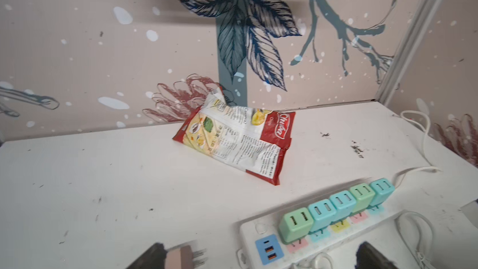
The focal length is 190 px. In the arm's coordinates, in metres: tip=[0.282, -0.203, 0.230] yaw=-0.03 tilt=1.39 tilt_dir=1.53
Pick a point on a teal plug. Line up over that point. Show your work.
Teal plug: at (381, 185)
Where the gripper would land: below the image
Error right in the image ≈ 0.224 m
Error up in the image ≈ 0.174 m
Image right, in the arm's axes = (cos(yaw), sin(yaw)) = (cos(-0.03), sin(-0.03)) = (1.000, -0.030)
Image up, in the arm's axes = (-sin(yaw), cos(yaw)) = (0.030, 1.000)
Move = error right · image right + error up · image up = 0.224 · (1.000, -0.030) + 0.174 · (0.030, 1.000) = (0.229, 0.167) m
Goal = tip + move = (0.282, -0.203) + (0.229, 0.167) = (0.511, -0.036) m
Length of the move = √(0.229² + 0.167²) = 0.283 m
Lined up before moving (within 0.02 m)? 0.283 ≥ 0.02, so no
